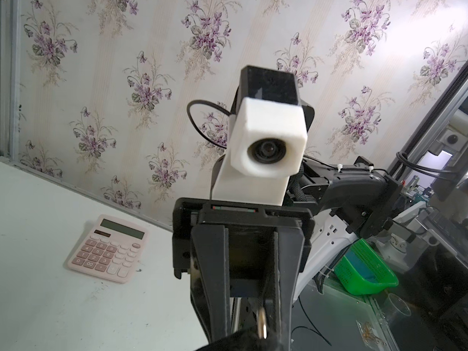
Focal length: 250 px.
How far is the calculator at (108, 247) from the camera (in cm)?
59.5
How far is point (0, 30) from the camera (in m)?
0.57
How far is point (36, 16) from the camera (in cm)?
58.6
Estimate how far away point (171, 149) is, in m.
0.73
